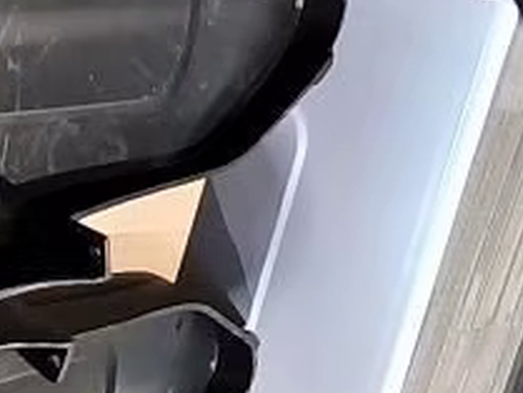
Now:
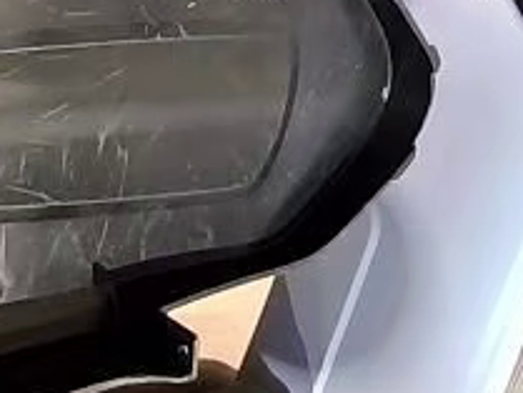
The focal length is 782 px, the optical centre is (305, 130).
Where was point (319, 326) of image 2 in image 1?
[250, 229]
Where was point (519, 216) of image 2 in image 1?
[439, 110]
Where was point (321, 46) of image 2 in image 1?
out of view
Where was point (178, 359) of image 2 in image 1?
[91, 261]
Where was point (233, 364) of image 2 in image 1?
[168, 276]
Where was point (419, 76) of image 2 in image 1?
out of view
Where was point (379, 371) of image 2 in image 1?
[316, 276]
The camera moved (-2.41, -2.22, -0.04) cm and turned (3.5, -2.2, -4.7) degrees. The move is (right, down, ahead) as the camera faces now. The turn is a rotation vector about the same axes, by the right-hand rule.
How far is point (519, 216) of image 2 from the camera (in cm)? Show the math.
In image 1: (439, 110)
Lens distortion: small
With the camera's turn undone = (439, 110) rotated by (-3.5, 2.2, 4.7) degrees = (469, 170)
Shift in x = 469 - 519 = -50 px
Pixels from centre = 469 - 305 = 164 px
Depth = (focal length * move right - pixels from centre * move ahead) / shift = (782 * (-2.41) - 164 * (-0.04)) / (-50) = (-1884.62 - (-6.56)) / (-50) = -1878.06 / (-50) = 37.6 cm
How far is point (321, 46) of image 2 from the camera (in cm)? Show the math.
In image 1: out of view, so can't triangulate
Depth by eye ≈ 33.8 cm
